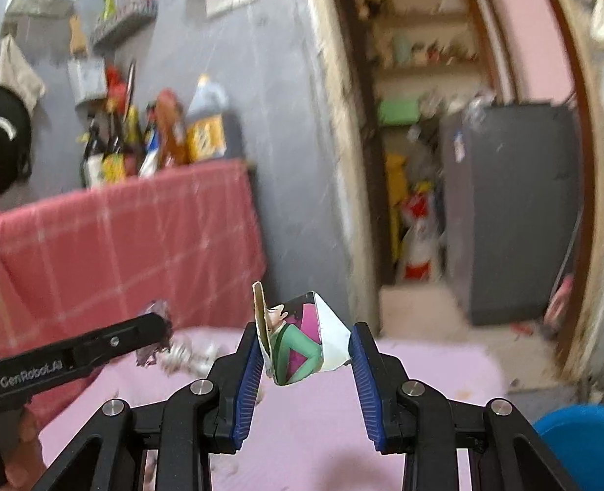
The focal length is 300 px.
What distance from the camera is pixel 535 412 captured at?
573 millimetres

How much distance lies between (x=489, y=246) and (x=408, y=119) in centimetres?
95.5

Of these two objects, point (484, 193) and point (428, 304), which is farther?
point (428, 304)

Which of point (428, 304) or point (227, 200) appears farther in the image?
point (428, 304)

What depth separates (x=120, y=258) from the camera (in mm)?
375

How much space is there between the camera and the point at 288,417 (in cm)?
23.9

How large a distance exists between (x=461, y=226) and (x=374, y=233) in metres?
0.532

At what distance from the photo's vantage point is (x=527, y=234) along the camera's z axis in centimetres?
87.3

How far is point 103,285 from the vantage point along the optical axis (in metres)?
0.350

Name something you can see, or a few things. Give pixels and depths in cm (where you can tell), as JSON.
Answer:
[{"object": "ribbon", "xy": [189, 357], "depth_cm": 31.3}, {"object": "blue bin", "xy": [599, 465]}, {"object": "pink cloth", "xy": [330, 465], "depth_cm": 18.0}, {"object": "folded paper scrap", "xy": [301, 343], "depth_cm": 12.2}]

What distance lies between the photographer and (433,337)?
3.563ft

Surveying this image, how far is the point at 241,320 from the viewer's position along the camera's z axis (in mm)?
660

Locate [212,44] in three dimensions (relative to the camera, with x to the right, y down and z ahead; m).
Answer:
(-0.247, -0.561, 0.676)

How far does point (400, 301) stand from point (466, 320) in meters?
0.360

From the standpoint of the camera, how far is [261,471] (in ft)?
0.594

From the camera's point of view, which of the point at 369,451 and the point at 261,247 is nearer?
the point at 369,451

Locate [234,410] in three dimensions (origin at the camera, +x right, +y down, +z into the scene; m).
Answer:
(-0.018, 0.044, 0.071)

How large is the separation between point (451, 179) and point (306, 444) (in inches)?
49.31
